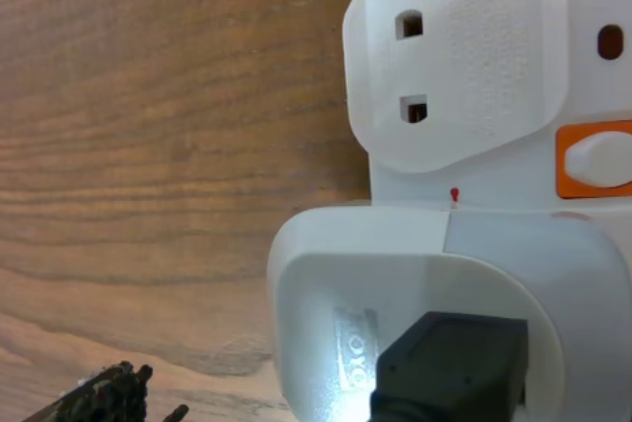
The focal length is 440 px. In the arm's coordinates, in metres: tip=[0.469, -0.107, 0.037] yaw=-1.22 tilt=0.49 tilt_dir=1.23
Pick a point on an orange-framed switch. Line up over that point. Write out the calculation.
Orange-framed switch: pixel (612, 160)
Spot straight below the gripper: (347, 388)
Offset right in the picture ~ 0.050 m
Offset up in the picture ~ 0.049 m
Picture right, in the arm's axes = (cos(yaw), sin(yaw)) = (cos(-1.22), sin(-1.22)) = (0.344, -0.939)
Picture up, in the arm's axes = (-sin(yaw), cos(yaw)) = (0.939, 0.344)
Move = offset right * picture right + offset up * picture up = 0.050 * (0.344, -0.939) + 0.049 * (0.939, 0.344) = (0.063, -0.030) m
New position = tip + move = (0.469, -0.107) + (0.063, -0.030) = (0.532, -0.137) m
Length of the move = sqrt(0.063**2 + (-0.030)**2) = 0.070 m
Lined up already (within 0.02 m)? 0.070 >= 0.02, so no
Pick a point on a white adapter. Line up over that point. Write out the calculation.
White adapter: pixel (324, 297)
Spot straight below the gripper: (347, 388)
Offset right in the picture ~ -0.002 m
Offset up in the picture ~ 0.022 m
Picture right, in the arm's axes = (cos(yaw), sin(yaw)) = (cos(-1.22), sin(-1.22)) = (0.344, -0.939)
Picture up, in the arm's axes = (-sin(yaw), cos(yaw)) = (0.939, 0.344)
Move = offset right * picture right + offset up * picture up = -0.002 * (0.344, -0.939) + 0.022 * (0.939, 0.344) = (0.020, 0.009) m
New position = tip + move = (0.469, -0.107) + (0.020, 0.009) = (0.489, -0.098) m
Length of the move = sqrt(0.020**2 + 0.009**2) = 0.022 m
Lined up already (within 0.02 m)? 0.022 >= 0.02, so no
